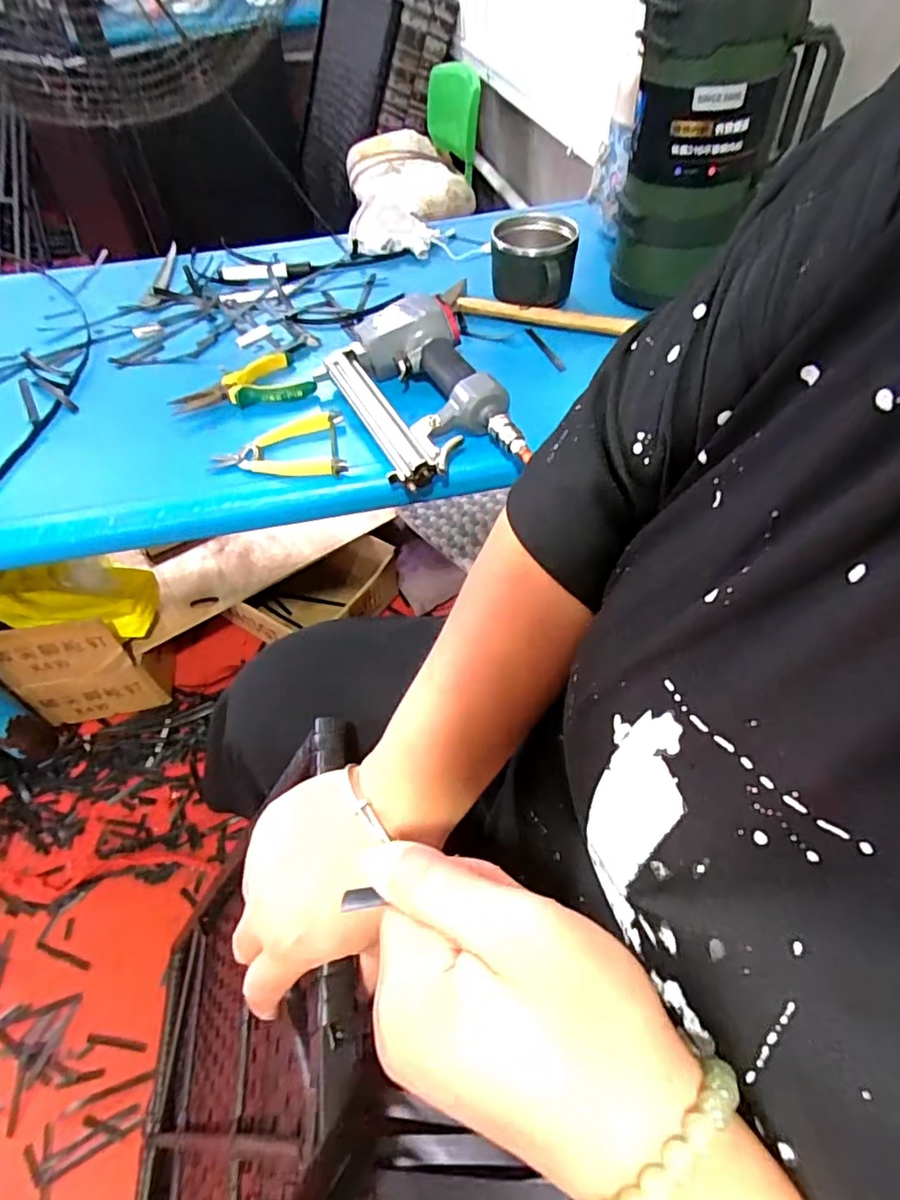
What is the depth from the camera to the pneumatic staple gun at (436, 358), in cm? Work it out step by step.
Edges: (417, 294), (520, 465)
Actual span across the view ≈ 20.3 cm
Span in the image = √((520 - 417)² + (465 - 294)²) = 200 px
Focal length ≈ 580 px
Depth = focal length · actual span / span in the image = 580 · 20.3 / 200 = 58.9 cm
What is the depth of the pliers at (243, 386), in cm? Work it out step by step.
Edges: (173, 401), (316, 385)
Actual span across the view ≈ 16.3 cm
Span in the image = √((316 - 173)² + (401 - 385)²) = 144 px
Depth = focal length · actual span / span in the image = 580 · 16.3 / 144 = 65.7 cm
